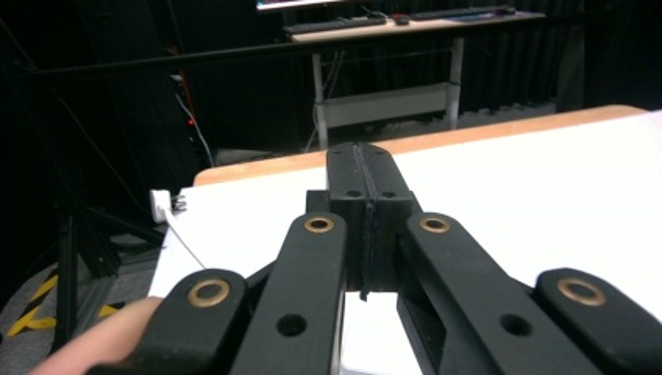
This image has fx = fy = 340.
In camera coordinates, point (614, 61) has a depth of 1194 mm.
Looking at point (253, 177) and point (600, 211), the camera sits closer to point (600, 211).
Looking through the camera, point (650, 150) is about 457 mm away.
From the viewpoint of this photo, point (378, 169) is 104 mm away.
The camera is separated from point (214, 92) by 1964 mm.
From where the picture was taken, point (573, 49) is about 1367 mm away.
